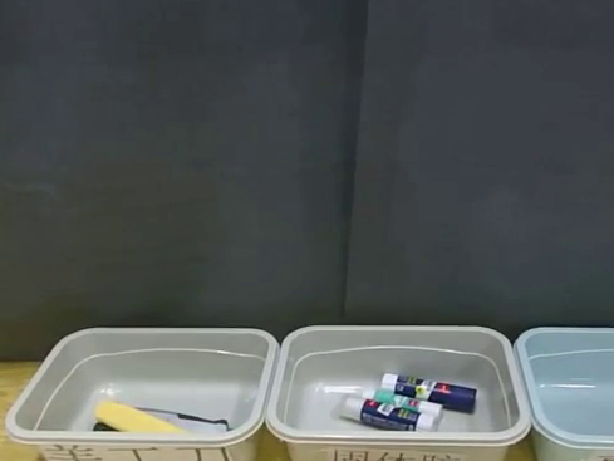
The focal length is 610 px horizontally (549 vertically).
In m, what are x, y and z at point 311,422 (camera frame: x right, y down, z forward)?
(0.004, 0.208, 0.579)

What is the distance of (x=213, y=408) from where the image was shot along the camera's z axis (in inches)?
24.07

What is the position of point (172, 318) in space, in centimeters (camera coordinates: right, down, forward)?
(-14.1, 10.5, 65.3)

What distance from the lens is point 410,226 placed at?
55.2 centimetres

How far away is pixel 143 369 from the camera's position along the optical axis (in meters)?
0.708

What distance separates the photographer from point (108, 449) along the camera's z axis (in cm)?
52.1

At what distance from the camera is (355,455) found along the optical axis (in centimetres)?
49.8

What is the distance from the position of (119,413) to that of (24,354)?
215 millimetres

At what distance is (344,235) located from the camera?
576 mm

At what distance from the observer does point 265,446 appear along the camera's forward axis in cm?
55.3

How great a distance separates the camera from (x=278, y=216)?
56.7 centimetres

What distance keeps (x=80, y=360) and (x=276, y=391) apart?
22.0cm

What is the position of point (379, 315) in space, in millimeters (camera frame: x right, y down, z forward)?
(75, 98, 620)

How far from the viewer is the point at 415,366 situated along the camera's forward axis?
62.9cm
